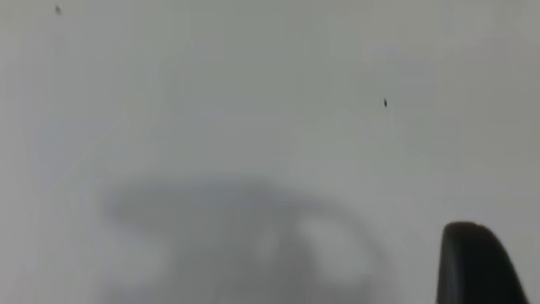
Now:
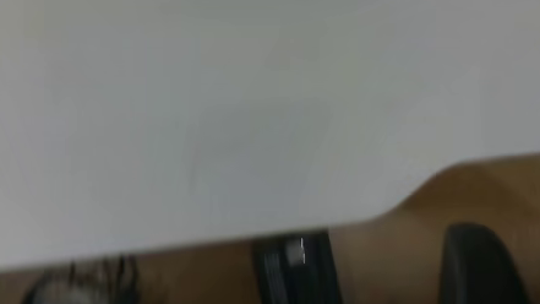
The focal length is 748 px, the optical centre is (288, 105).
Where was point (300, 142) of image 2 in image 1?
out of view
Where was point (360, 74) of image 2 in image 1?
[381, 272]
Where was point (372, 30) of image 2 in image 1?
[394, 231]
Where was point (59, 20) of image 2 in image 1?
[114, 199]
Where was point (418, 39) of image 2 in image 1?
[433, 244]
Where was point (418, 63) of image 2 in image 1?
[432, 266]
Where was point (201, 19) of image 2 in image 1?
[242, 208]
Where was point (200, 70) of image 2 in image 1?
[238, 256]
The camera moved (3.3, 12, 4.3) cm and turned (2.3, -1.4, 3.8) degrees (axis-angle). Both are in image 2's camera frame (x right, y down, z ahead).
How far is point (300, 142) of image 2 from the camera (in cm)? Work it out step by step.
Same point in image 1: out of view, so can't triangulate
Depth ≈ 36.3 cm
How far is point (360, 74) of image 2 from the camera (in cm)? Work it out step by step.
Same point in image 1: (381, 272)
Lens distortion: small
Without the rotation = (381, 272) rotated by (-2.3, 1.4, -3.8) degrees = (413, 297)
Parallax in y = 297 - 74 = 223 px
Pixels from centre = 297 - 105 = 192 px
Depth = (focal length · move down - pixels from centre · move ahead) / parallax = (748 · 12 - 192 · 4.3) / 223 = (8976 - 825.6) / 223 = 8150.4 / 223 = 36.5 cm
